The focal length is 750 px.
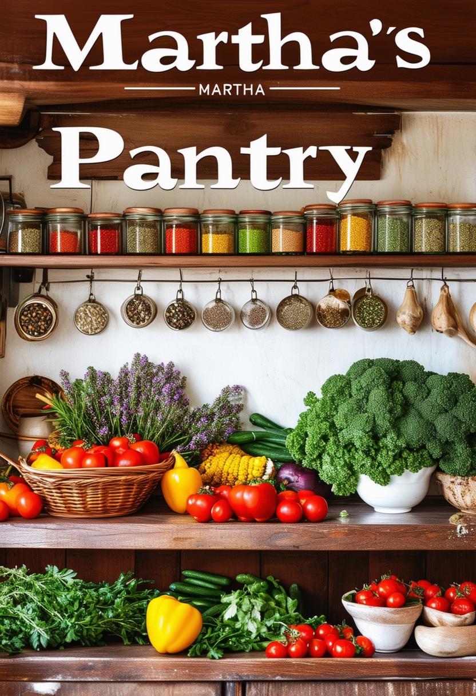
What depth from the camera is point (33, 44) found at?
7.35 ft

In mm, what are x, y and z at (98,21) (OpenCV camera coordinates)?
(-408, -957, 2211)

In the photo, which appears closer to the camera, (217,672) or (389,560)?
(217,672)

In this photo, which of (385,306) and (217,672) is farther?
(385,306)

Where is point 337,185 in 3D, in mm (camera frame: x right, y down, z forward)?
(342, -561, 2598)

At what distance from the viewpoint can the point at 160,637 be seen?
206 cm

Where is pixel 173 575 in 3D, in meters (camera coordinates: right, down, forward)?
(-0.22, 0.75, 2.50)

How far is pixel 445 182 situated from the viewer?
102 inches

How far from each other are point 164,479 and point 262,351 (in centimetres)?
59

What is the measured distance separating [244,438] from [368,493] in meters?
0.45

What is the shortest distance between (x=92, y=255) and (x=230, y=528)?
919 millimetres

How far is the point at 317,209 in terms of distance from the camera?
232 cm

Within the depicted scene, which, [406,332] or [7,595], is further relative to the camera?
[406,332]

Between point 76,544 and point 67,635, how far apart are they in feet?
0.81

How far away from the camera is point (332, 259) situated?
7.52ft

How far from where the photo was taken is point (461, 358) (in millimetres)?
2596

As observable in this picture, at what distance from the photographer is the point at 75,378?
2.60 meters

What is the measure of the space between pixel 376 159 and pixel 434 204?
35 cm

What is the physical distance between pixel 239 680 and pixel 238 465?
0.63 m

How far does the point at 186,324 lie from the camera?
2.56 m

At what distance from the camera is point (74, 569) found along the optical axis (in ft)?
8.25
